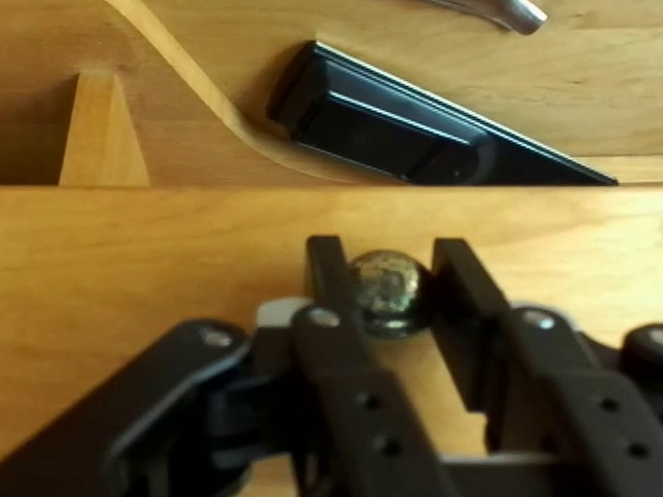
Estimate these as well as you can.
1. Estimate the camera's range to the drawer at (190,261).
7 inches.
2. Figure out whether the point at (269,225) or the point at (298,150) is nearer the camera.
The point at (269,225).
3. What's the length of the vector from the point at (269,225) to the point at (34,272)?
2 inches.
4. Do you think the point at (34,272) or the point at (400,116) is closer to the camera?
The point at (34,272).
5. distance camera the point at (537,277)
7 inches.
